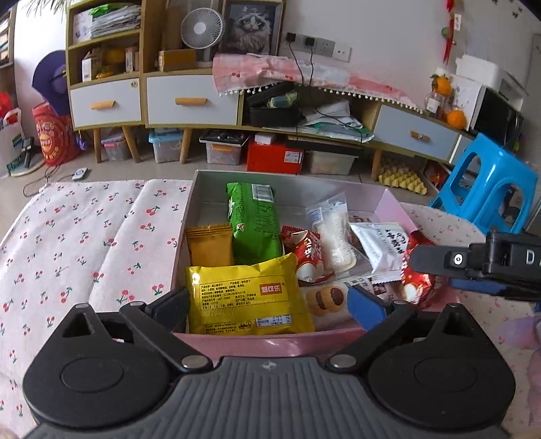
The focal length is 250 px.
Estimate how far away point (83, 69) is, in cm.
67.3
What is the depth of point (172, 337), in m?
0.071
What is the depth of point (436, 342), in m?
0.059
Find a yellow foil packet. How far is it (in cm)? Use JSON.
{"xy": [246, 297], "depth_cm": 16.4}
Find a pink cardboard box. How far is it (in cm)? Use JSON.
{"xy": [394, 206], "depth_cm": 30.2}
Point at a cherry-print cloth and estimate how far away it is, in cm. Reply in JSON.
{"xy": [84, 236], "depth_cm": 23.7}
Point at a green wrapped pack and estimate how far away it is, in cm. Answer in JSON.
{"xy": [254, 222], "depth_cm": 22.3}
